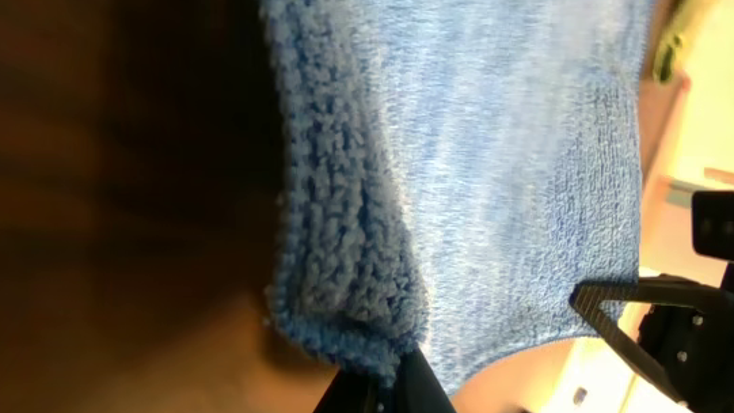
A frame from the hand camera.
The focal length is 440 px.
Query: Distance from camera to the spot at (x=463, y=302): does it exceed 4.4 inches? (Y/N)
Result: Y
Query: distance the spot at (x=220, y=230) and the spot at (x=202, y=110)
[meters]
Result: 0.025
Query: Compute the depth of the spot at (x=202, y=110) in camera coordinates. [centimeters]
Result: 7.9
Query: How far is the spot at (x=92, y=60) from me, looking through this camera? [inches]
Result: 2.5
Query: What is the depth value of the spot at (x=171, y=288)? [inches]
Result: 3.4
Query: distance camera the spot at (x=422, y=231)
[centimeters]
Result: 15.7
